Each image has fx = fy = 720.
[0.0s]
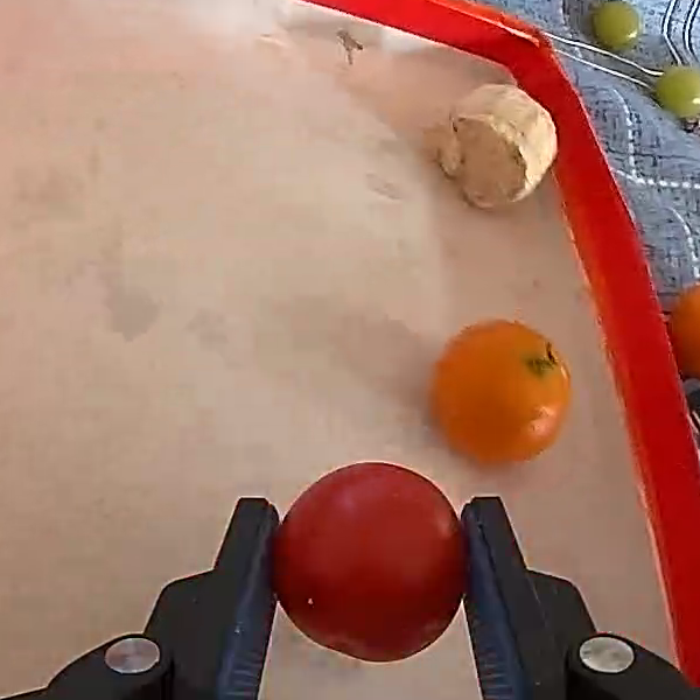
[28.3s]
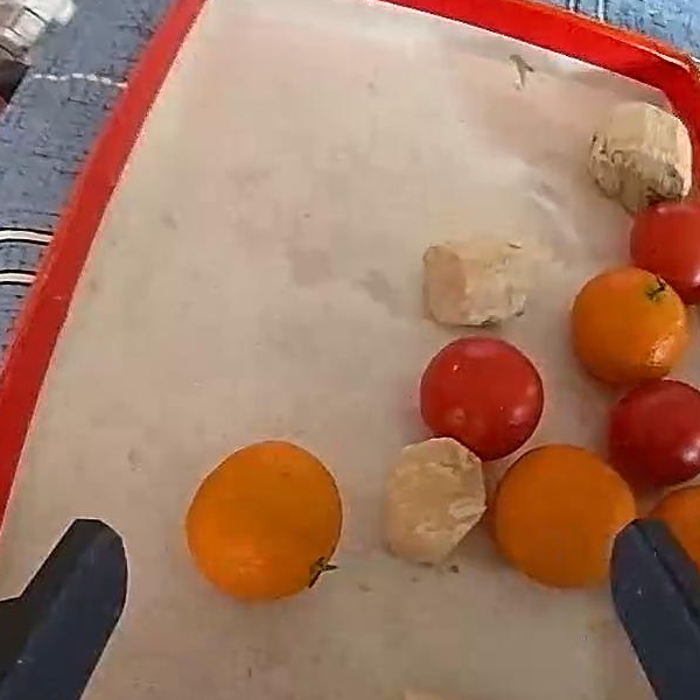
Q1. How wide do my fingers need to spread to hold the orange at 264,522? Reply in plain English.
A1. Roughly 3.6 centimeters.

